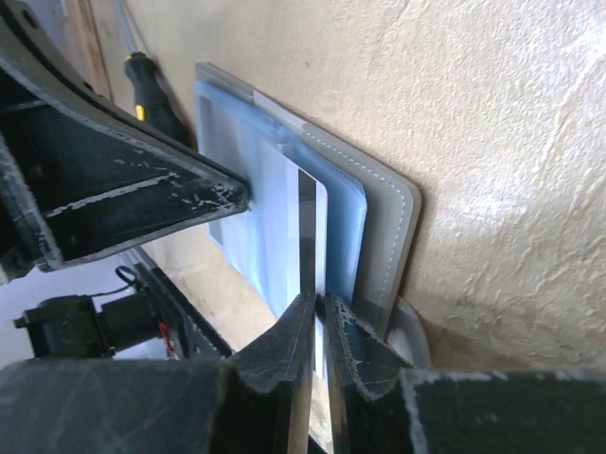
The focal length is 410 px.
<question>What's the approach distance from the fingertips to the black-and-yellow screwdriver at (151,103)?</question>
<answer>15.8cm ahead.</answer>
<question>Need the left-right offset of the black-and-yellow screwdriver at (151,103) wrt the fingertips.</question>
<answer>10.8cm to the left, approximately.</answer>
